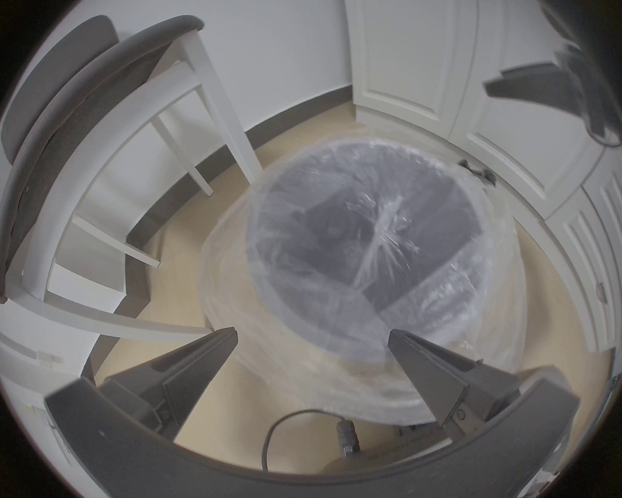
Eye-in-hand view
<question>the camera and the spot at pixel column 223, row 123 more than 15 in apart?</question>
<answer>No</answer>
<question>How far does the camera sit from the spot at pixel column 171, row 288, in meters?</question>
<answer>Roughly 0.423 m from the viewpoint.</answer>
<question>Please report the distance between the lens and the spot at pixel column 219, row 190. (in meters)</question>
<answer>Approximately 0.560 m.</answer>
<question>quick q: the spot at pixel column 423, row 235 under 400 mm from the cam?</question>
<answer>Yes</answer>
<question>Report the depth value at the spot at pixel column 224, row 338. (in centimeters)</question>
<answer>7.9 cm, roughly.</answer>
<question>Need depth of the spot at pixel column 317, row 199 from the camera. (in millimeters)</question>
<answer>About 190 mm.</answer>
